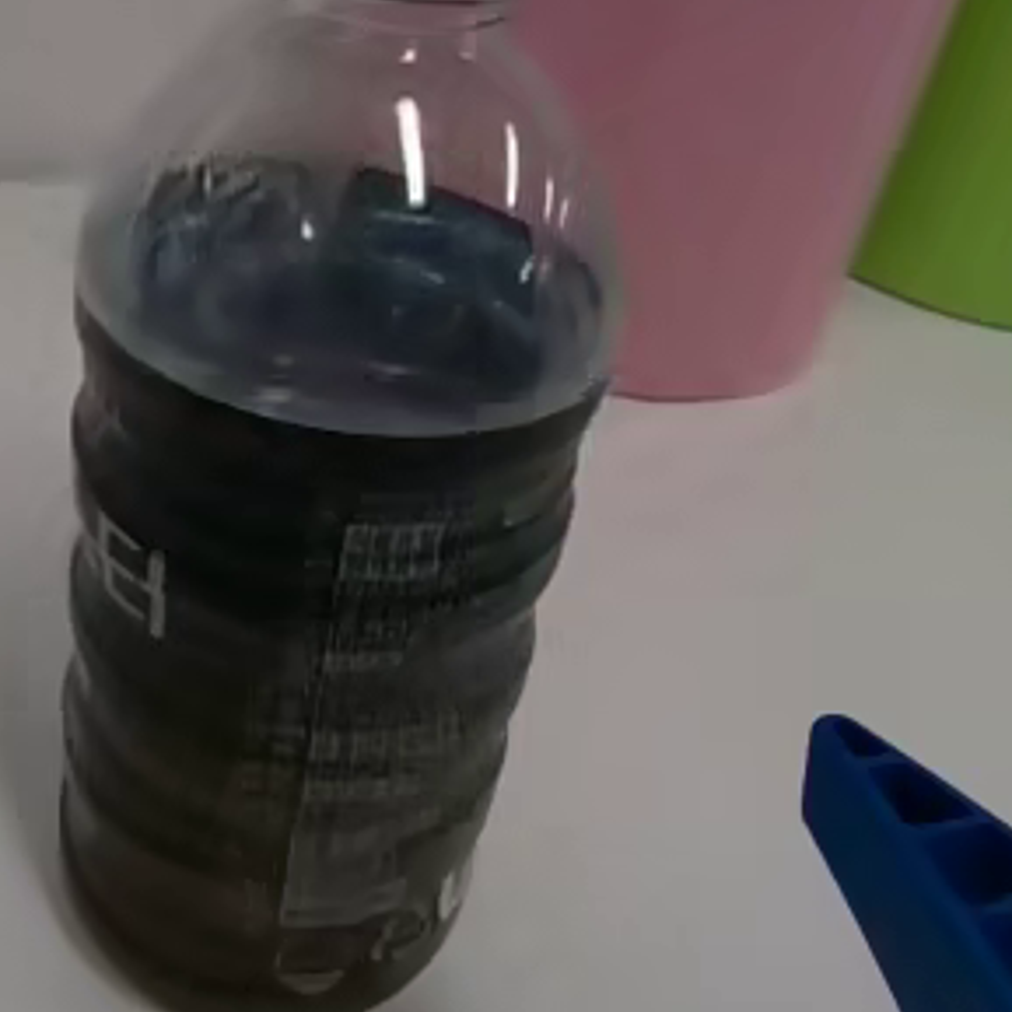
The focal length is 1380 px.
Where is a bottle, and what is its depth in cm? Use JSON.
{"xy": [344, 341], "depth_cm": 14.8}
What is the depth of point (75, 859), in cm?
22.1
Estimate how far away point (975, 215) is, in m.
0.433
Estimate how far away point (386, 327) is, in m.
0.149
